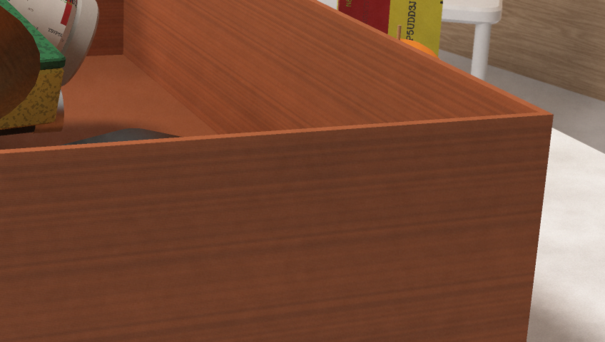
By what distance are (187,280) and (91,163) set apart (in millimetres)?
59

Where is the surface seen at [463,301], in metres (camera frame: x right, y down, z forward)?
(0.065, 0.053, 0.524)

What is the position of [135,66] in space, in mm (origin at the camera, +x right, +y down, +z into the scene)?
(-132, -83, 1028)

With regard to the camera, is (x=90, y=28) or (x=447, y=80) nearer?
(x=447, y=80)

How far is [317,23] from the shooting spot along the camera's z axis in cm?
70.4

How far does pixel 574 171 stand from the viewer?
841 millimetres

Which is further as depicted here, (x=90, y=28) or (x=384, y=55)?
(x=90, y=28)

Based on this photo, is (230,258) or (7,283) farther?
(230,258)

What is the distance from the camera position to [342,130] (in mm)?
477

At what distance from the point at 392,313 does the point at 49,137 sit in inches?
15.31

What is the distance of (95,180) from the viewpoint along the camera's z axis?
44.5 centimetres

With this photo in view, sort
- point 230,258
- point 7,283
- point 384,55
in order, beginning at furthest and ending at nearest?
point 384,55, point 230,258, point 7,283

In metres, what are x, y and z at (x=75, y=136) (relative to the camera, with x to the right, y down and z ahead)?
(-0.147, -0.022, 0.843)

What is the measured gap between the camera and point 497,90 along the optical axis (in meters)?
0.55

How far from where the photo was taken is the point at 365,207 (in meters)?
0.49

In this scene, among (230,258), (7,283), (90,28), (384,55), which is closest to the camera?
(7,283)

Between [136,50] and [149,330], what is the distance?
58.1 cm

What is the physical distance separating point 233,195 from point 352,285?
6.5cm

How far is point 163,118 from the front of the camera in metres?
0.89

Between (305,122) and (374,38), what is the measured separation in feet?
0.33

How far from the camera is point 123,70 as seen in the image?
1015 mm

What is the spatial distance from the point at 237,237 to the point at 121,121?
0.42 metres

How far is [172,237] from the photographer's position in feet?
1.52
